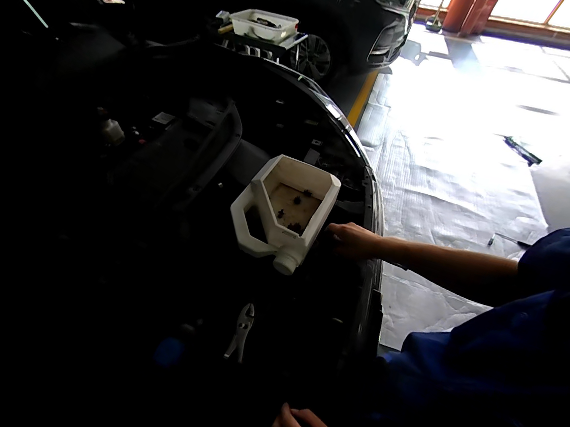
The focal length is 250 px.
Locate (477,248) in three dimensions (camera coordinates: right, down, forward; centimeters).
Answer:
(131.0, 24.0, 171.3)

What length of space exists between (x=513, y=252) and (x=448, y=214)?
0.459 meters

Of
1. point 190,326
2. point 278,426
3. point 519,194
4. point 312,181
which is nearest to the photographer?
point 278,426

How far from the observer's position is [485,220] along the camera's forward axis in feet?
6.123

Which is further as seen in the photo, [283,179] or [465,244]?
[465,244]

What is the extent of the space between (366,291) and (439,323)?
1162 mm

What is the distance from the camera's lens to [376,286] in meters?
0.594

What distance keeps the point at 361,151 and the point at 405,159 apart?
62.54 inches

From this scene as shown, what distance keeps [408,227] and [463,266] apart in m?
1.441

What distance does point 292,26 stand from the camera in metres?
1.923

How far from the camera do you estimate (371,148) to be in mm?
2221

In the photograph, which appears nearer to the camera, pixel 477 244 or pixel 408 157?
pixel 477 244

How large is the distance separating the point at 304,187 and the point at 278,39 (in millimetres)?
1616

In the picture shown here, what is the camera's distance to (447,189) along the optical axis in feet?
6.734

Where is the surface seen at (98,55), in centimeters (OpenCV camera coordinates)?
(-70.8, -60.1, 95.4)

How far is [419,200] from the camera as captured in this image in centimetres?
192.7

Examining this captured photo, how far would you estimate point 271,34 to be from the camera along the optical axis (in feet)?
5.924

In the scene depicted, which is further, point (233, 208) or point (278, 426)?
point (233, 208)

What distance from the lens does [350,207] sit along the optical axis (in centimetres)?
71.6

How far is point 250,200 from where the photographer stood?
611mm

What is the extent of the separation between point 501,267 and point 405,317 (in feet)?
3.740

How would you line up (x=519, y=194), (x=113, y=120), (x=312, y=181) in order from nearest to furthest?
(x=312, y=181)
(x=113, y=120)
(x=519, y=194)

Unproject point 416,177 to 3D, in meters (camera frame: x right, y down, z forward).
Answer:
(1.084, -0.296, 2.071)
